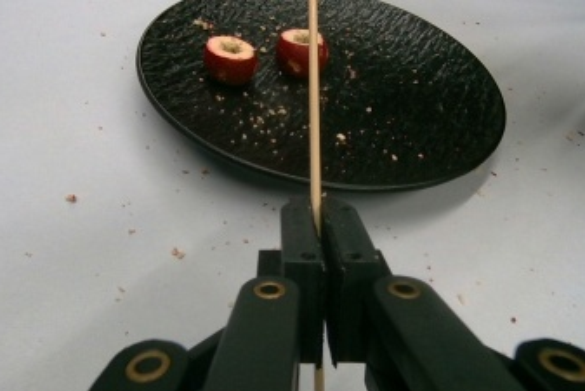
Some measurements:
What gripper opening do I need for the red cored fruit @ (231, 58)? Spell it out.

One inch.

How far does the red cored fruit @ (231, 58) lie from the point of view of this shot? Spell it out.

Eight inches.

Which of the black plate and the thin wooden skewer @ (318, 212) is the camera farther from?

The black plate.

